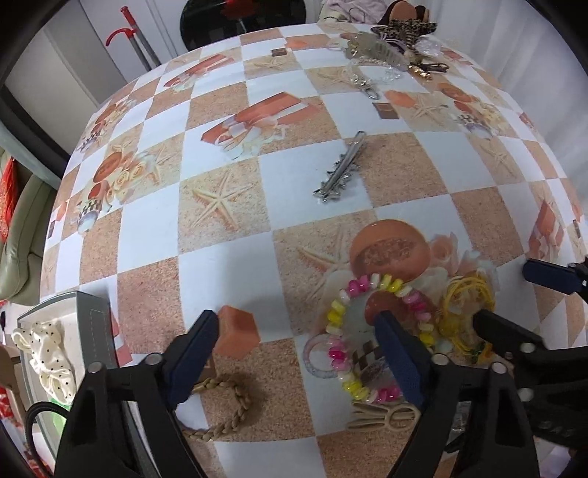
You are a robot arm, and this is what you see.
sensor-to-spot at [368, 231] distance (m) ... 0.13
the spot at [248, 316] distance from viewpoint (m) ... 0.12
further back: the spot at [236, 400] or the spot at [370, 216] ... spot at [370, 216]
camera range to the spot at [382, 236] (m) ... 0.13
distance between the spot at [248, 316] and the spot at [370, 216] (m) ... 0.10
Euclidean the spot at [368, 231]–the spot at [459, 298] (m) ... 0.08
